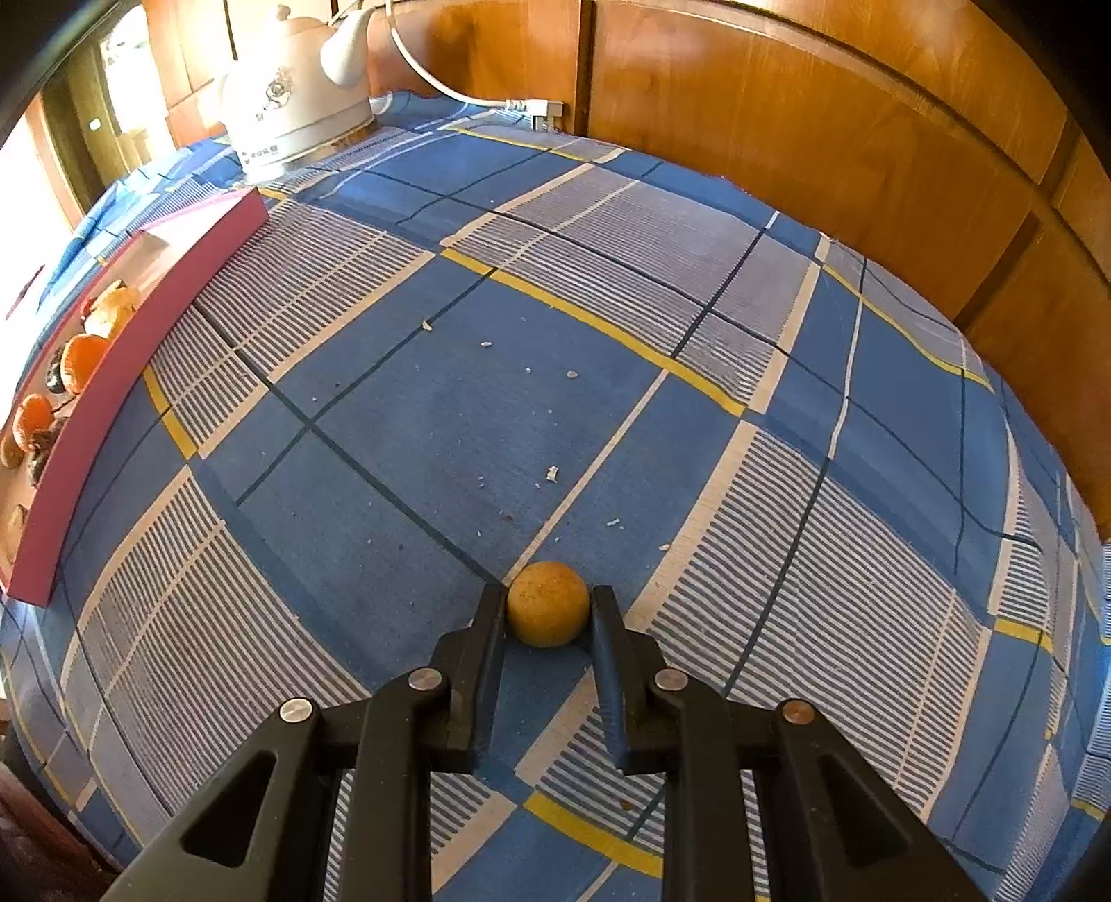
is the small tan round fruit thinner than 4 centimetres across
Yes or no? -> Yes
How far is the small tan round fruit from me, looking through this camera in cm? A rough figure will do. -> About 11 centimetres
